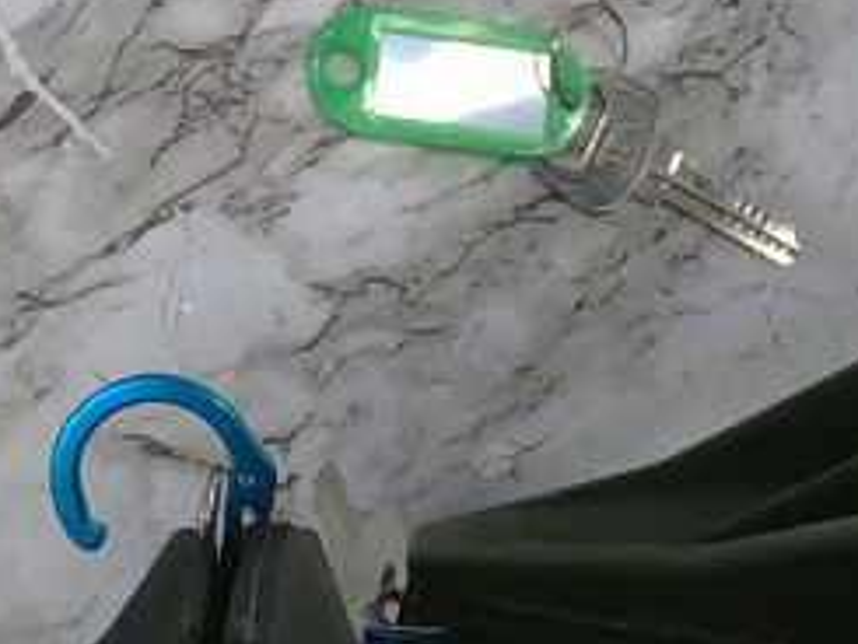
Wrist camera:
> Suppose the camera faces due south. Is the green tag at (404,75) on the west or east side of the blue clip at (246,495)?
west
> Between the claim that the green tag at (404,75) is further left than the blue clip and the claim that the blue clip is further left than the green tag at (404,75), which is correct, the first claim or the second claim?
the second claim
